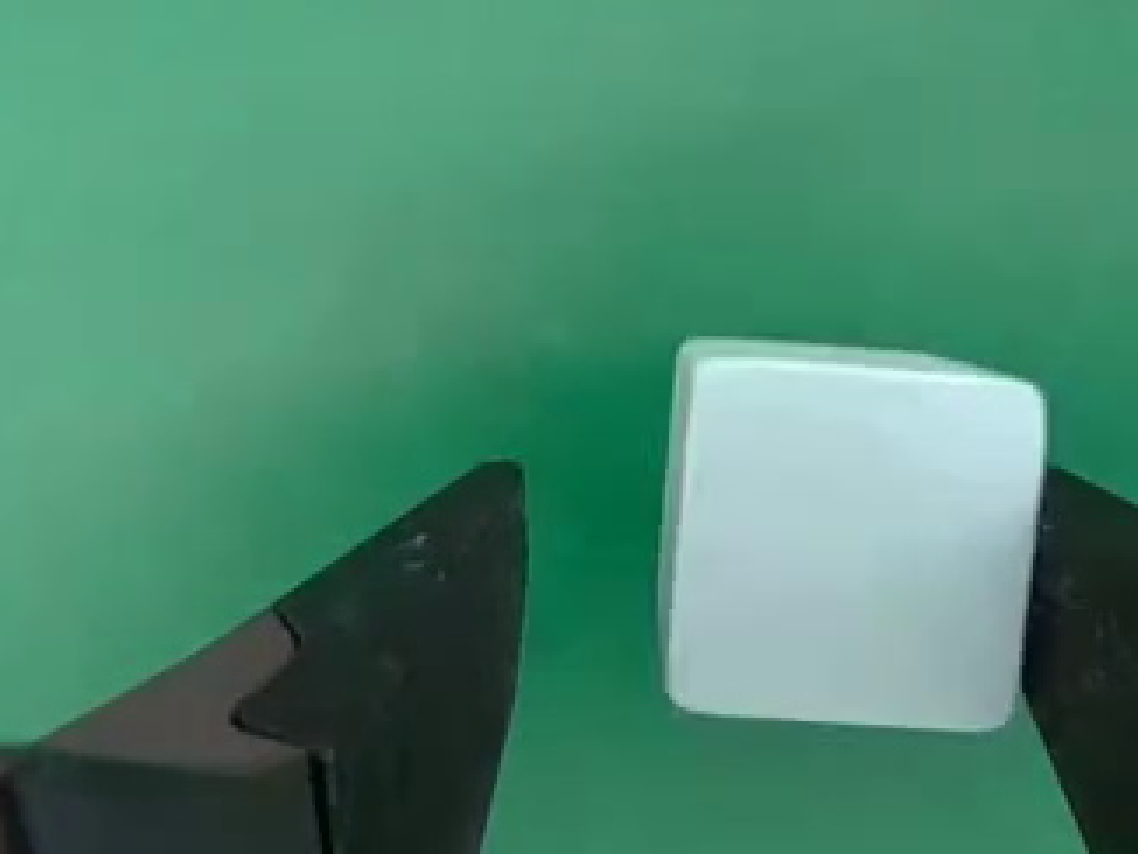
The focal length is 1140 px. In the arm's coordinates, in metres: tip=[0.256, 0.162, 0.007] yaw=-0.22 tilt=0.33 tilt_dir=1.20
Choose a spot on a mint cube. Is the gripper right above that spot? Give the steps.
Mint cube: at (856, 540)
Where the gripper would land: (755, 523)
Error right in the picture ≈ 0.007 m
Error up in the picture ≈ 0.002 m
Picture right, in the arm's axes = (cos(yaw), sin(yaw)) = (cos(-0.22), sin(-0.22)) = (0.976, -0.218)
Picture up, in the arm's axes = (-sin(yaw), cos(yaw)) = (0.218, 0.976)
Move = error right × picture right + error up × picture up = 0.007 × (0.976, -0.218) + 0.002 × (0.218, 0.976) = (0.007, 0.000) m
Target = tip + move = (0.256, 0.162) + (0.007, 0.000) = (0.263, 0.162) m
Distance to move = √(0.007² + 0.000²) = 0.007 m
Lined up (within 0.02 m)? 0.007 < 0.02, so yes
